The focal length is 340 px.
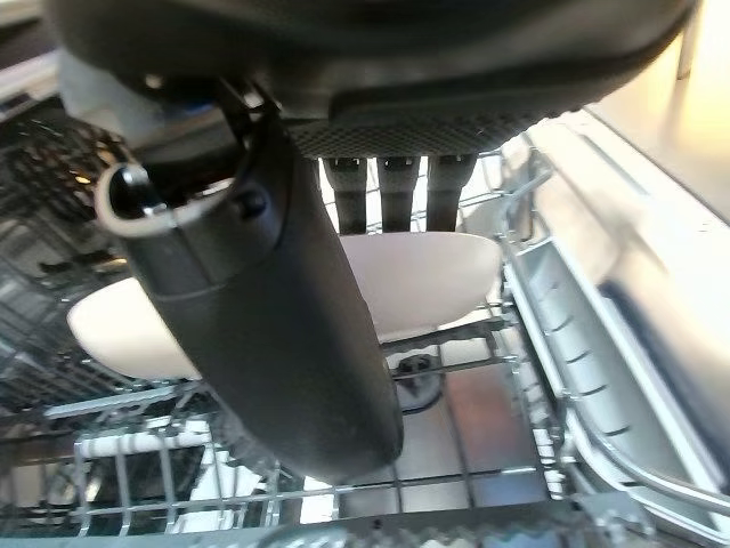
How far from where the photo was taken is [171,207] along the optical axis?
0.053 meters

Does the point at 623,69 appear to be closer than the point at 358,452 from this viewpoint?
Yes

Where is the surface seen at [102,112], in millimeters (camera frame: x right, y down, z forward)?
(-34, -23, 45)

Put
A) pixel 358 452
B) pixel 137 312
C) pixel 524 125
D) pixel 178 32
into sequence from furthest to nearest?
pixel 137 312, pixel 358 452, pixel 524 125, pixel 178 32

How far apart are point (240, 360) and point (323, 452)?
0.039m

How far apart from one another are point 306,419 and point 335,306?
0.093 ft

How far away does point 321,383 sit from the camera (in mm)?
71

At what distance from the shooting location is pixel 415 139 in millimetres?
70

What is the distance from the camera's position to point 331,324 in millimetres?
67

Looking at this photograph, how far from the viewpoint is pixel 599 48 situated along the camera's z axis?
0.045 m

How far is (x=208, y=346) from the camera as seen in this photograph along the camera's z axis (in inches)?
2.38

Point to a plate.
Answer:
[422, 287]

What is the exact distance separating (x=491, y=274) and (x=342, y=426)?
0.076 m

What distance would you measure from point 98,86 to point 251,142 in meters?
0.019

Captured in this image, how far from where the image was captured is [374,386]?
8.2 centimetres

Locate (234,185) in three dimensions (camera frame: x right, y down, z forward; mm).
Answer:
(-18, -14, 48)

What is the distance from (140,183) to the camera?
0.050 metres

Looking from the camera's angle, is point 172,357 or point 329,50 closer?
point 329,50
